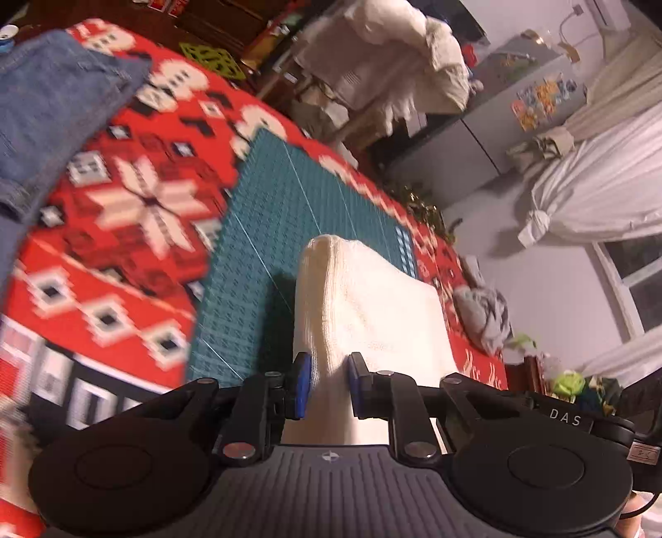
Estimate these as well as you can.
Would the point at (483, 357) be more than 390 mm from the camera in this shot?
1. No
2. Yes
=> 2. Yes
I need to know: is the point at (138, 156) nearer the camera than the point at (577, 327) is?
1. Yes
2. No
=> 1. Yes
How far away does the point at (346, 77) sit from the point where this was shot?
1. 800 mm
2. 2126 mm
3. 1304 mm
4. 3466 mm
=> 1. 800 mm
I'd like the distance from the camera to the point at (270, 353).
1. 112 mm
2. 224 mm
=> 2. 224 mm
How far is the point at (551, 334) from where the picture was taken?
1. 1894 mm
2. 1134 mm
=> 2. 1134 mm
